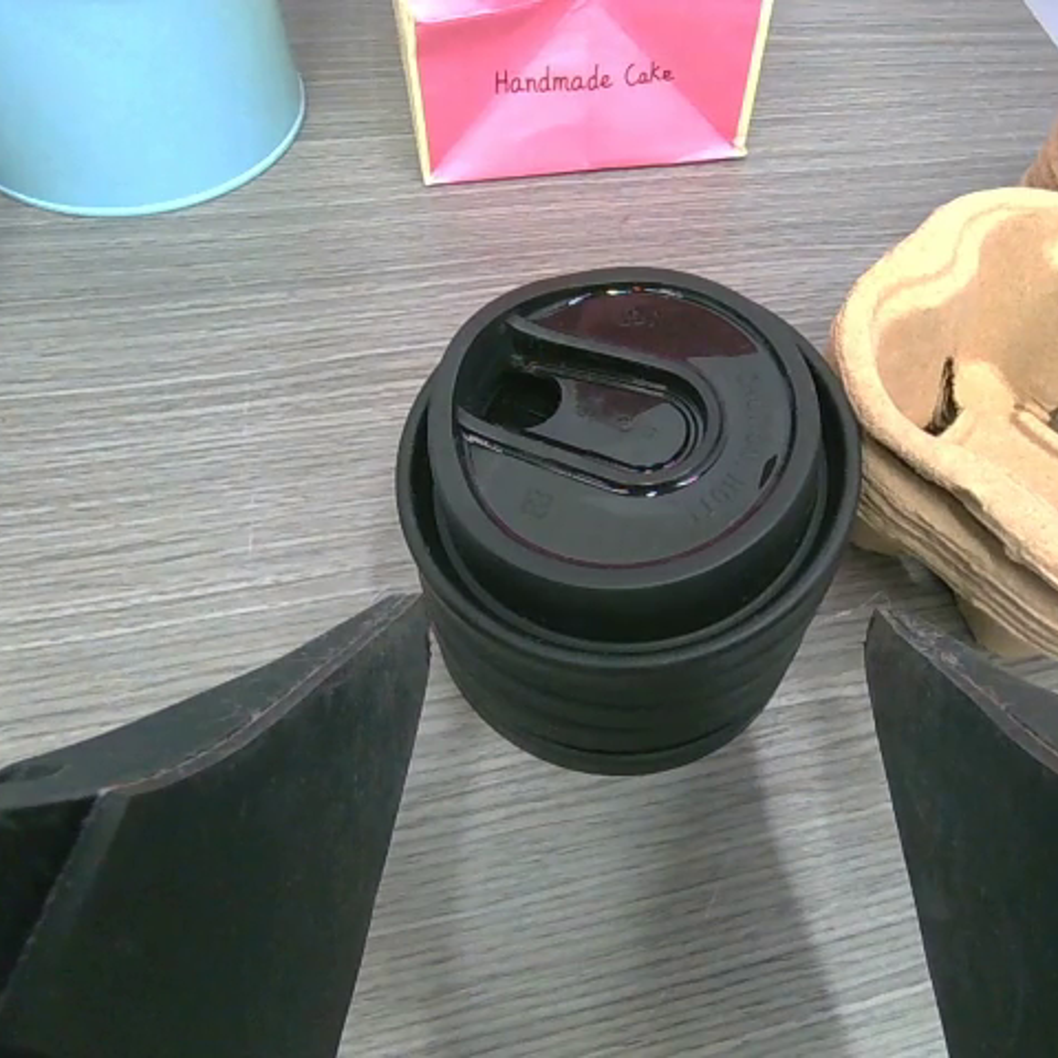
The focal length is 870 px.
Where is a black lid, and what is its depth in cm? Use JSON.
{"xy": [622, 439], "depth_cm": 15.4}
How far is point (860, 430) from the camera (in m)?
0.170
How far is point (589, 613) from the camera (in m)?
0.144
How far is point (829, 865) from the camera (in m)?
0.187
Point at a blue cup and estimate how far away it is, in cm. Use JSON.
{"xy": [98, 109], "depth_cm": 23.4}
